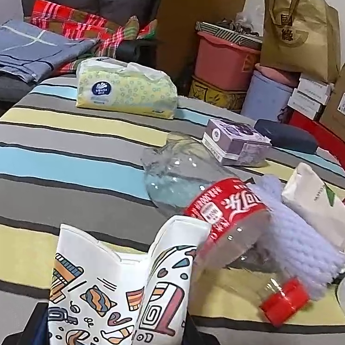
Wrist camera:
How far from the camera would you say the purple box located at x=236, y=140 is in m? Number only.
=> 0.318
Less than 0.9 meters from the camera: is that where the spot at x=144, y=118 is?
=> yes
What's the distance to the red cap located at x=284, y=302 from the camera position in m? Number only.
=> 0.142
What distance is the striped table located at x=32, y=170 from the camera at in m? Number only.
=> 0.226
So which is further, the tissue pack located at x=125, y=89 or the spot at x=334, y=156?
=> spot at x=334, y=156
Which has the larger depth value, the spot at x=275, y=251 or the spot at x=19, y=82?
=> spot at x=19, y=82
what depth is the spot at x=307, y=224 at
Give it in m. Number only.
=> 0.185
